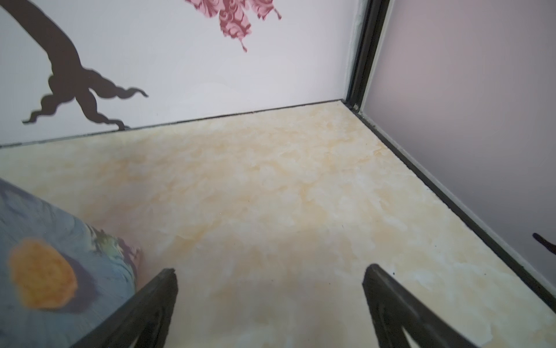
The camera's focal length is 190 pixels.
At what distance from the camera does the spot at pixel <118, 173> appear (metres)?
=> The spot at pixel <118, 173> sits about 0.317 m away.
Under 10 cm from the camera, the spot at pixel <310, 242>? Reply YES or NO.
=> NO.
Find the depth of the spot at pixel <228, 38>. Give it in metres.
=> 0.399 m, roughly.
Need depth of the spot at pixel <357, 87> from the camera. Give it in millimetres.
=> The camera is 478 mm from the spot at pixel <357, 87>.
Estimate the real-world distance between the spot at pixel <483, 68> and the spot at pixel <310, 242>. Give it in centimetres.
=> It comes to 29.7 cm.
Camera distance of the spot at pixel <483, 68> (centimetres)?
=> 24.5 cm.
